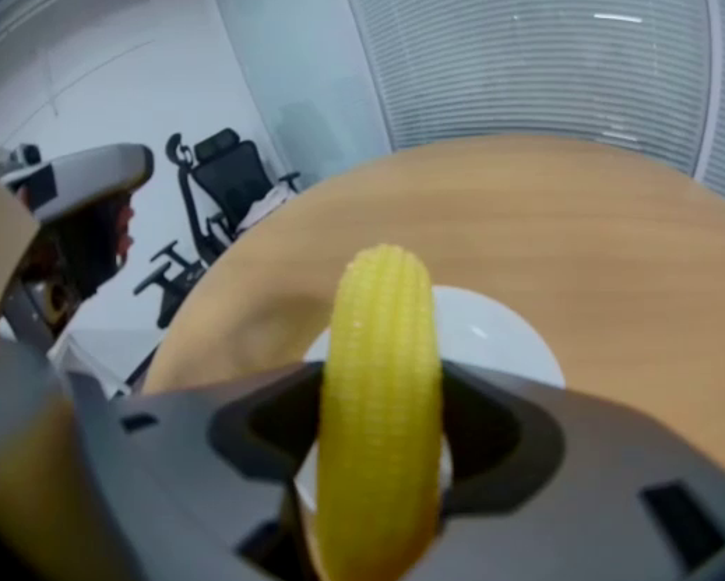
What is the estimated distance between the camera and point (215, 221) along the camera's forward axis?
1.144 metres

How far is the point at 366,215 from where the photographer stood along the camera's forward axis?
0.941 ft

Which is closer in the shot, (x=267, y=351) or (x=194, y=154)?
(x=267, y=351)

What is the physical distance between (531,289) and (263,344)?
21.9 cm

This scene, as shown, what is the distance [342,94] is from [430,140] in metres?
0.481

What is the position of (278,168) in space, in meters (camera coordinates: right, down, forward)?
(-0.750, -1.041, 1.587)

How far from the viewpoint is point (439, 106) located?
1.714ft

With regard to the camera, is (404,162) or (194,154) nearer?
(404,162)

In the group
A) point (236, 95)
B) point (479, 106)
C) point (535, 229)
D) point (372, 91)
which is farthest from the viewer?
point (236, 95)

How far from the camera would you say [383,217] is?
27.0cm

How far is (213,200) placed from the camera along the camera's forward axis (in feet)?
4.586

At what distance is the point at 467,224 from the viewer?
0.664 ft

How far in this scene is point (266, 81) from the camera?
2.974 ft

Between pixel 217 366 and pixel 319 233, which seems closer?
pixel 217 366

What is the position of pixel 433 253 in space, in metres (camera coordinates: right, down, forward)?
(0.067, -0.034, 0.189)

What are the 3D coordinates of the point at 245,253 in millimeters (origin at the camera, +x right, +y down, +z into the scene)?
(-200, -58, 331)

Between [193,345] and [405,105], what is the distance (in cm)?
90.7

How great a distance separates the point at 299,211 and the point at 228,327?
271 millimetres

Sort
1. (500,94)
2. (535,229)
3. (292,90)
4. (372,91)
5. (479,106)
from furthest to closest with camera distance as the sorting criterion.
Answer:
(292,90) → (372,91) → (479,106) → (500,94) → (535,229)

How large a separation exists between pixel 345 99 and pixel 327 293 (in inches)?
39.70

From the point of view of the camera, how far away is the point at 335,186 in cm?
44.7

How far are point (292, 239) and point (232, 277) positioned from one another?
0.346 ft

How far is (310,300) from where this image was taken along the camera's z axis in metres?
0.196
